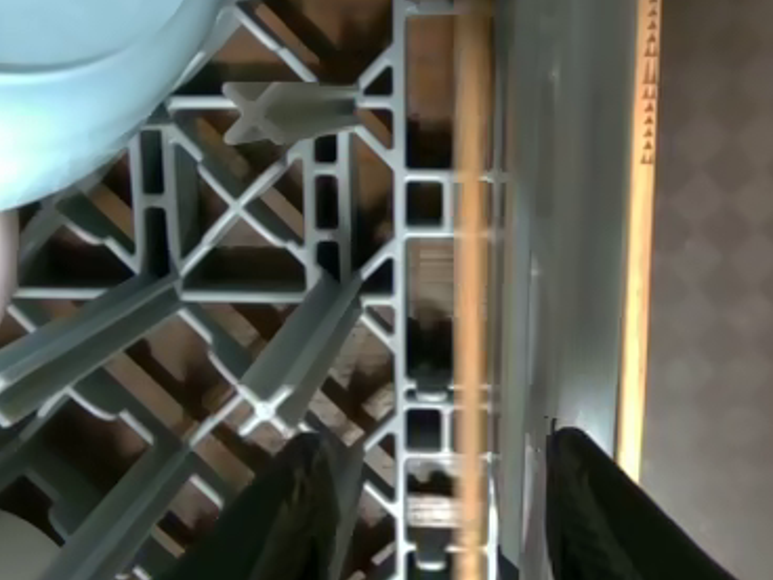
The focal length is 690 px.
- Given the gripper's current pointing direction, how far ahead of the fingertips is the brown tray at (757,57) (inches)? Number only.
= 5
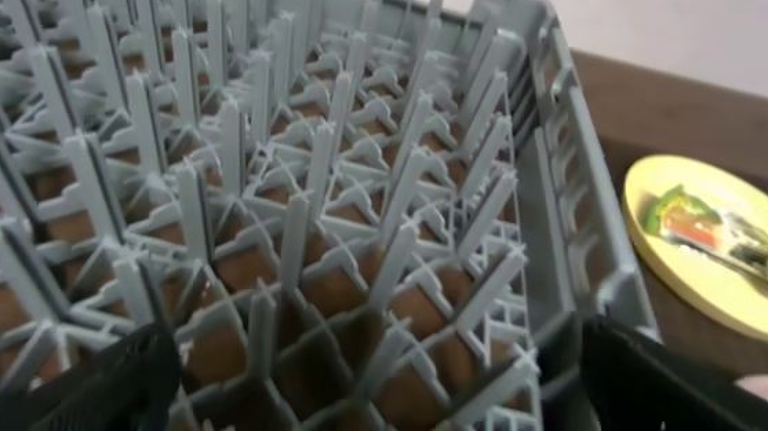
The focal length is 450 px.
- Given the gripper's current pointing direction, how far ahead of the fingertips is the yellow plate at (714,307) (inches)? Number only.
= 7
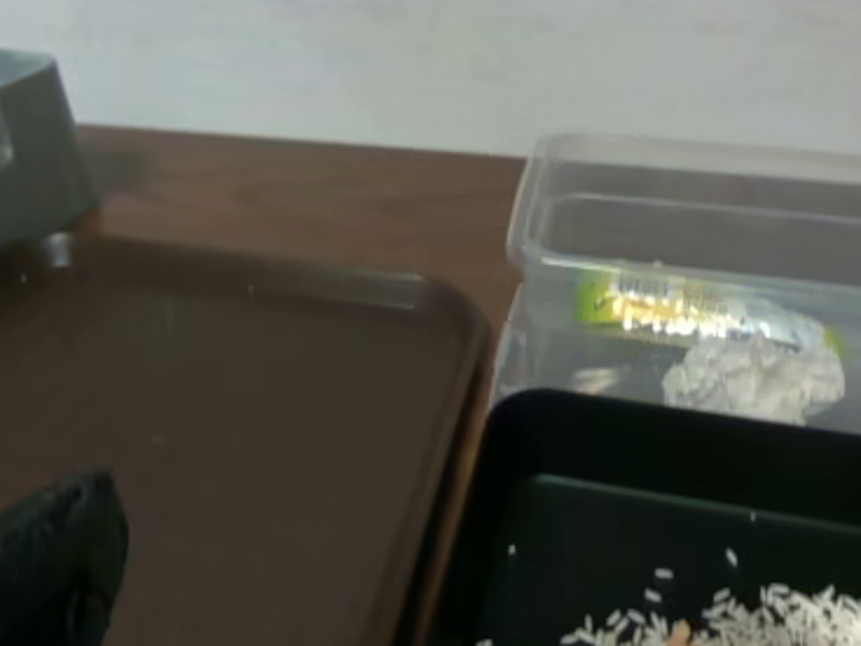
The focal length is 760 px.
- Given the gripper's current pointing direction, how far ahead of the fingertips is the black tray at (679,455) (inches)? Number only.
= 7
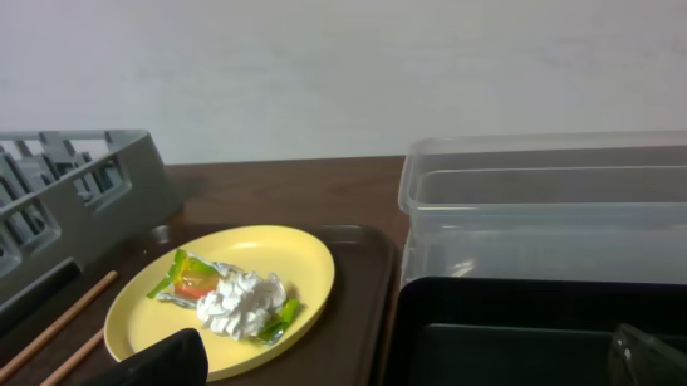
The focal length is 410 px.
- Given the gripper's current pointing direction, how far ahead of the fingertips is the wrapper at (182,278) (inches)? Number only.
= 9
